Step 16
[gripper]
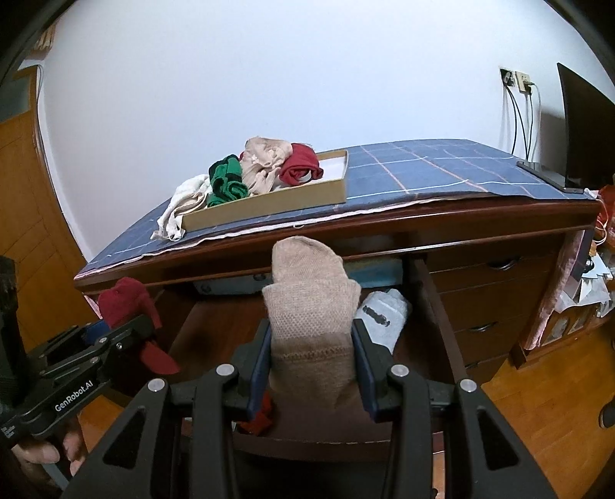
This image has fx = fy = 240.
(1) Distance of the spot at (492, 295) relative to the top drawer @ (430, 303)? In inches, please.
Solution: 9.0 in
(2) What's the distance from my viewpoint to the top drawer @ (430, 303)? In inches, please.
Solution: 8.4 in
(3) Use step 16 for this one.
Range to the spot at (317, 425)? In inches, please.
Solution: 8.2 in
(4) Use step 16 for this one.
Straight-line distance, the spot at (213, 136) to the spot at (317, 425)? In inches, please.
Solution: 30.4 in
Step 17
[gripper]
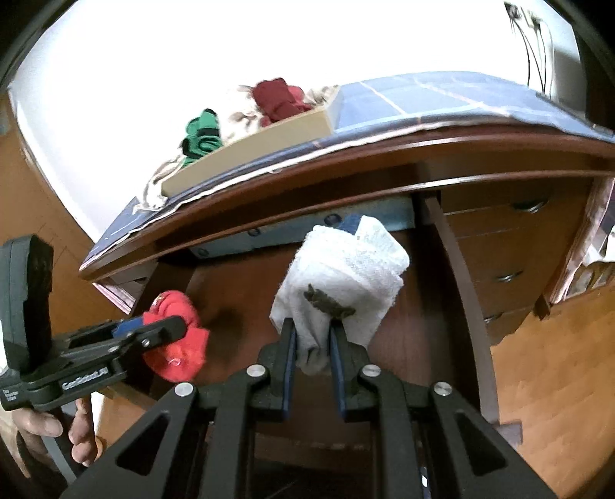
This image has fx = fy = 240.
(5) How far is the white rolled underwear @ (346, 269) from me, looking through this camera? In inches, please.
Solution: 4.0 in
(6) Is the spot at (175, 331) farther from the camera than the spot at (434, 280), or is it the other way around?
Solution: the spot at (434, 280)
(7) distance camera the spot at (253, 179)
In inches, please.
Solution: 9.0 in
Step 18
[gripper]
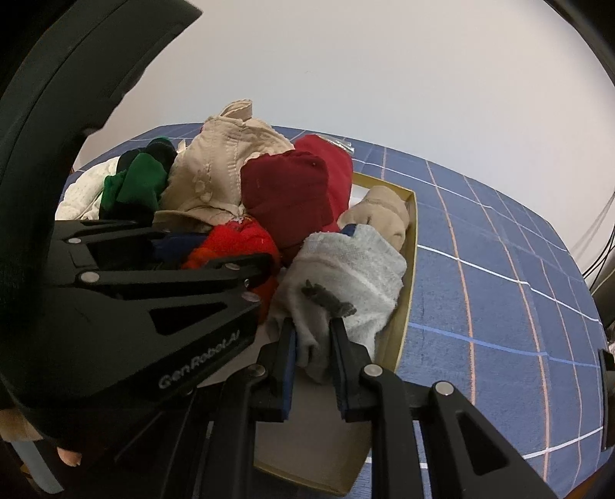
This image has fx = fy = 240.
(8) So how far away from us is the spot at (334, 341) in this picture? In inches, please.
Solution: 3.6 in
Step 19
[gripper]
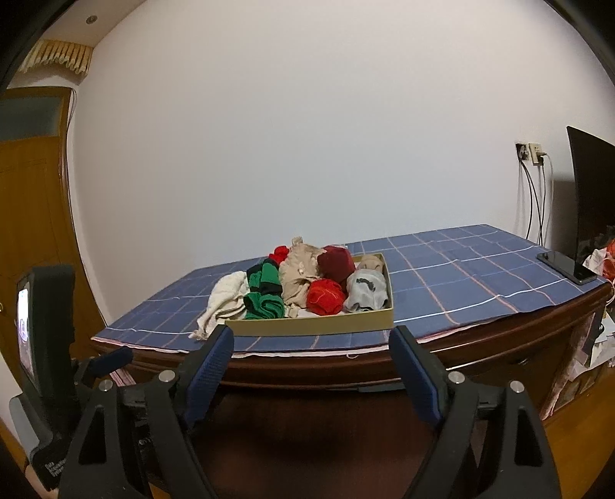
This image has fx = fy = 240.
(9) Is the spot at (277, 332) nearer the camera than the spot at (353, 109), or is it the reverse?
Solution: the spot at (277, 332)
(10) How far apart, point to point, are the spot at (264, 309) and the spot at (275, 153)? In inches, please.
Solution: 21.0 in
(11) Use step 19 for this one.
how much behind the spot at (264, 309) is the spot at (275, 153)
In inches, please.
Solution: 13.8 in
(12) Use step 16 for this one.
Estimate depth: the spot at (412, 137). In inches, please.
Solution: 24.1 in
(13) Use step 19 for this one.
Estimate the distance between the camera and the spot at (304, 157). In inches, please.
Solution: 26.2 in
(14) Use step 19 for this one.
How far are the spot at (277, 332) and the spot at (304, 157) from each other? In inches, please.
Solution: 21.5 in
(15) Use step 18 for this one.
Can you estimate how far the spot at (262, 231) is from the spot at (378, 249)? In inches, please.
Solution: 2.5 in
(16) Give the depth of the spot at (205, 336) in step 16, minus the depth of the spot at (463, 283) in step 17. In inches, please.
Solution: 7.8 in
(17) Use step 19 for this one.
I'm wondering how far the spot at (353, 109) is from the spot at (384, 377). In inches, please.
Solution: 27.7 in
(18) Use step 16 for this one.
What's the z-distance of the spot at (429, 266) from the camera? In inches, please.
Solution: 12.0 in
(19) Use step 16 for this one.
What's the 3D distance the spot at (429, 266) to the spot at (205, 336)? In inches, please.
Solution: 14.2 in
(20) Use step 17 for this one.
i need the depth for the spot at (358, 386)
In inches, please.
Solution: 2.8 in
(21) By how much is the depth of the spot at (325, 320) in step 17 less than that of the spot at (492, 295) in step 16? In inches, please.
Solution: 8.8 in
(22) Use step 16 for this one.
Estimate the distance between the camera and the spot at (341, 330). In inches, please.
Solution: 4.1 in
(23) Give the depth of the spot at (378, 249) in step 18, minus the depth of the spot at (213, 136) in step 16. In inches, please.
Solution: -20.0 in
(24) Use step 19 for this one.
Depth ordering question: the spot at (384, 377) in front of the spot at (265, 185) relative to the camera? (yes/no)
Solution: yes
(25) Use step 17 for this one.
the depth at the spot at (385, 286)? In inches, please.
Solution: 4.2 in
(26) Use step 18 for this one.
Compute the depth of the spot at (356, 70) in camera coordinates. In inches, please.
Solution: 12.5 in
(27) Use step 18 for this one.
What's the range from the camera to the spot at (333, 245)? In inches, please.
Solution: 4.3 in
